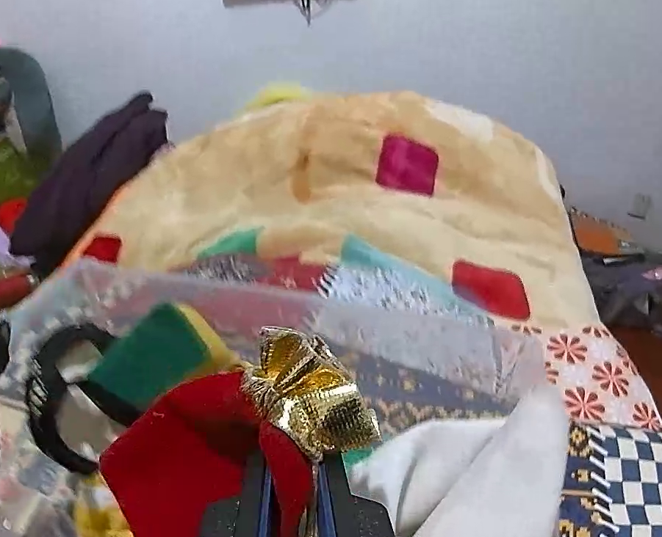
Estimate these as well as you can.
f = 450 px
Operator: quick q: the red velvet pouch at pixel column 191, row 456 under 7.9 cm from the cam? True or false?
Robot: False
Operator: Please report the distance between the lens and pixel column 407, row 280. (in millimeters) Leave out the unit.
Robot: 428
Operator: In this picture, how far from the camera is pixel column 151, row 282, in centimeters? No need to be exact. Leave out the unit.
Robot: 24
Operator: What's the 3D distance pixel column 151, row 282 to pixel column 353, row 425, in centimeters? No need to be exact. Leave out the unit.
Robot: 17
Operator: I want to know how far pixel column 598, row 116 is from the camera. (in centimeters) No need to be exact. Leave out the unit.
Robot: 129
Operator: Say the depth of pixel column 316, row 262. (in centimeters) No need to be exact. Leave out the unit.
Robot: 44
